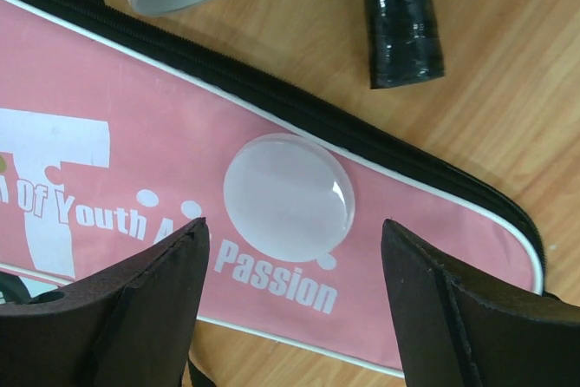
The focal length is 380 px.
[request] If someone accidentally deleted half the image and the part of the pink cover seen at 65,127 survived, which half went, right or left?
[1] right
[2] left
[reply] 1
[request] Moving the black shuttlecock tube seen at 407,61 the greatest distance sideways to touch a side border, which border, left or right, would it touch?
[1] left
[2] right
[reply] 1
[request] Is the pink cover seen at 65,127 closer to the image's right edge than to its left edge?
[1] no
[2] yes
[reply] 1
